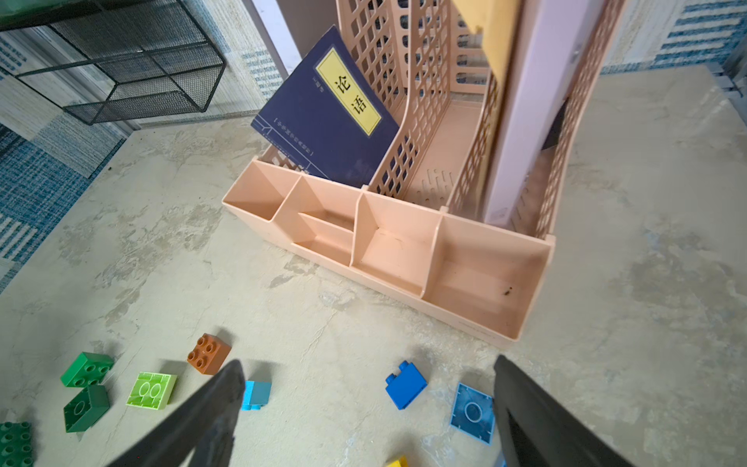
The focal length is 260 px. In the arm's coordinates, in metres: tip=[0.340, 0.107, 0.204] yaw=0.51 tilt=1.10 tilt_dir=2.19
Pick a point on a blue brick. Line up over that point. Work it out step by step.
Blue brick: at (405, 383)
Where the gripper would land: (412, 413)
Gap right in the image ≈ -0.001 m
Gap up in the image ≈ 0.019 m
Image right, in the arm's axes = (cos(yaw), sin(yaw)) = (cos(0.51), sin(0.51)) = (0.873, 0.488)
Image up, in the arm's axes = (-sin(yaw), cos(yaw)) = (-0.488, 0.873)
Move = gap right × image right + gap up × image up = -0.001 × (0.873, 0.488) + 0.019 × (-0.488, 0.873) = (-0.010, 0.016) m
Target = tip + move = (0.340, 0.107) + (-0.010, 0.016) = (0.330, 0.123) m
Distance to move = √((-0.010)² + 0.016²) = 0.019 m
Lined up before moving (within 0.02 m)? 0.019 < 0.02, so yes
